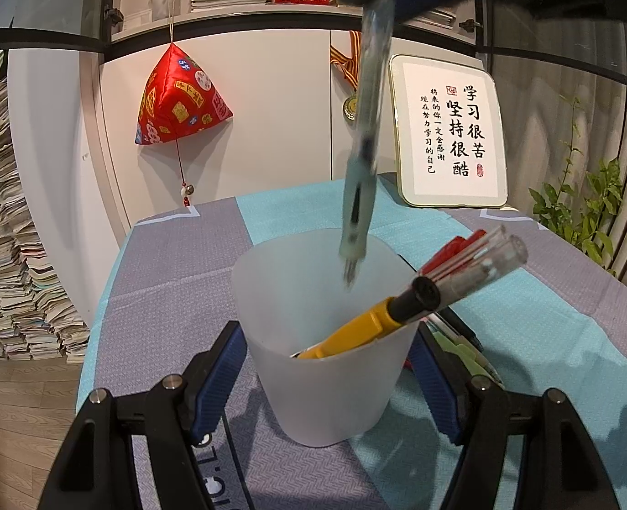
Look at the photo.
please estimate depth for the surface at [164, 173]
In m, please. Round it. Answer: 0.54 m.
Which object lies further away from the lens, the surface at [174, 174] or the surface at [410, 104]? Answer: The surface at [174, 174].
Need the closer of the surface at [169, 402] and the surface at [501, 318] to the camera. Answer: The surface at [169, 402].
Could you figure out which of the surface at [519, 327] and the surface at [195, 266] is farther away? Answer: The surface at [195, 266].
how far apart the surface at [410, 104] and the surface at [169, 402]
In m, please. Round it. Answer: 0.42 m.
